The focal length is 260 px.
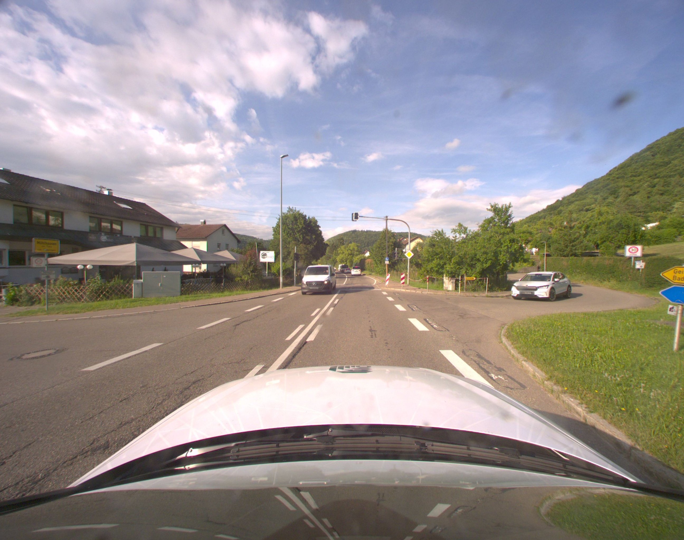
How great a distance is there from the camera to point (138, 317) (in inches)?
384

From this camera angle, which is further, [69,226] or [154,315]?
[69,226]

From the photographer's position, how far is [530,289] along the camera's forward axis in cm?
1397

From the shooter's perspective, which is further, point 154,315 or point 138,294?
point 138,294

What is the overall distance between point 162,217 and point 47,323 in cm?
2805

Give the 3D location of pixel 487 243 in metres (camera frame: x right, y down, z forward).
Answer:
(9.70, -1.70, 17.64)

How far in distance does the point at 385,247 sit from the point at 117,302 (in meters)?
36.5

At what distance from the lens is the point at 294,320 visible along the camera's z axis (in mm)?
7877

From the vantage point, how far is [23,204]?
63.9 feet

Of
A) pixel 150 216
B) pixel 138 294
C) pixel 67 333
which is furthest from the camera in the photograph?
pixel 150 216

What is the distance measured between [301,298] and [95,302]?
464 inches

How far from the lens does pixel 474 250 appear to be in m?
18.2

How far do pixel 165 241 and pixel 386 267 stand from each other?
32875 millimetres

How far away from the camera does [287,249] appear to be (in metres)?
47.1

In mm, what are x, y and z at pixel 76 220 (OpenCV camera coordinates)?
(-23987, -4235, 22703)

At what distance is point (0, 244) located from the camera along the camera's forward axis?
17.6 metres

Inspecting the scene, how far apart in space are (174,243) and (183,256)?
14.5m

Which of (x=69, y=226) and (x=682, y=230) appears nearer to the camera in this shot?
(x=69, y=226)

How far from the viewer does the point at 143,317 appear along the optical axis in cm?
979

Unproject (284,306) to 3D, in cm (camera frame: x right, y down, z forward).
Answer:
(-272, 164, 1114)

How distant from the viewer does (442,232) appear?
19459 millimetres

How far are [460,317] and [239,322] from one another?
22.8 feet

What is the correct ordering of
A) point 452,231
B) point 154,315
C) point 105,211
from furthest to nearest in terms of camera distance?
1. point 105,211
2. point 452,231
3. point 154,315
